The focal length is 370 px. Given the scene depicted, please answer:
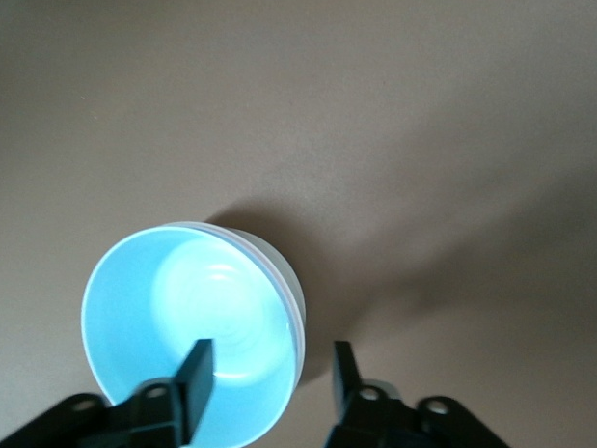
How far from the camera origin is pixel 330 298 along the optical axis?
225 mm

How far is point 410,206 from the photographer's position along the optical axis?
0.674 ft

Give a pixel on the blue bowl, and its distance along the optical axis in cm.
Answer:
(181, 320), 23.4 cm

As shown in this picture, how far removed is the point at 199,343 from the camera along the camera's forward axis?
0.490 feet

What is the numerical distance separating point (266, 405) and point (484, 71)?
20.4cm

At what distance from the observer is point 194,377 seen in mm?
128

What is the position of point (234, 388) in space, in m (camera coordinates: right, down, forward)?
(-0.038, 0.098, 0.222)

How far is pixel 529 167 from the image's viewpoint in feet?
0.614

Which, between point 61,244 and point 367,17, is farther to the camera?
point 61,244

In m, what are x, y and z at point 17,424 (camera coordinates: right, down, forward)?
(-0.231, 0.165, 0.306)

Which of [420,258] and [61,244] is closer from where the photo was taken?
[420,258]

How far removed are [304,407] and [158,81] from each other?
228 mm

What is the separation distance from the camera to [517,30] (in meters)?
0.181

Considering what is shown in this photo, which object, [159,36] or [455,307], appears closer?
[455,307]

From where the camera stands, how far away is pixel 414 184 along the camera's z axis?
0.668 ft

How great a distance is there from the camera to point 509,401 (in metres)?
0.204

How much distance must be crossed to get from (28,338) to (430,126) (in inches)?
13.02

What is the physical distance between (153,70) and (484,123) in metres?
0.199
